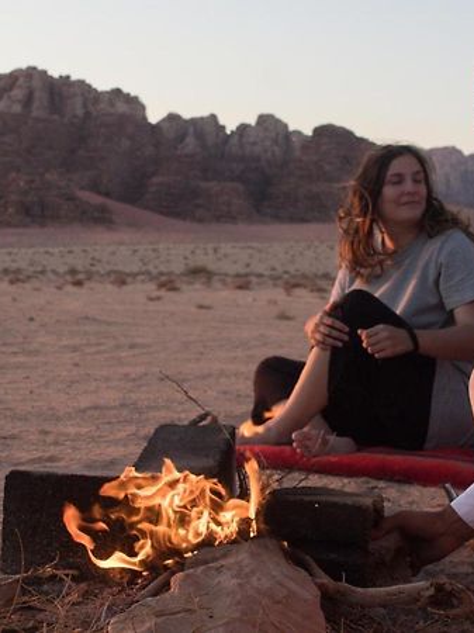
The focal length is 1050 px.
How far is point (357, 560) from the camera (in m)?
3.020
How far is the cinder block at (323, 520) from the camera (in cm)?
298.8
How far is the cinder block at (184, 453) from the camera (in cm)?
333.4
